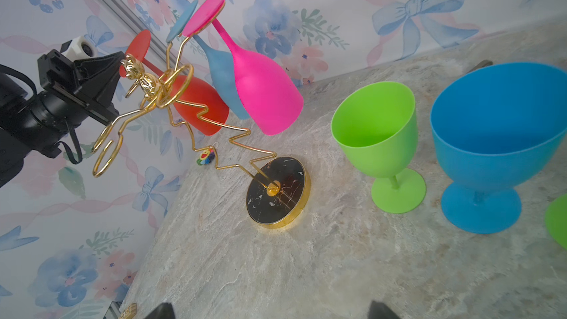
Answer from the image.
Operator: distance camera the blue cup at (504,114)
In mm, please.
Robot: Its depth is about 204 mm.
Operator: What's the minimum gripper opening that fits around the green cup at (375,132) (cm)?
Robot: Just about 7.4 cm.
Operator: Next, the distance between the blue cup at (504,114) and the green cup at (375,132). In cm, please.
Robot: ~11.5 cm
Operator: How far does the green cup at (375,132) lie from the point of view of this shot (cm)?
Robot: It's roughly 28.8 cm from the lens.
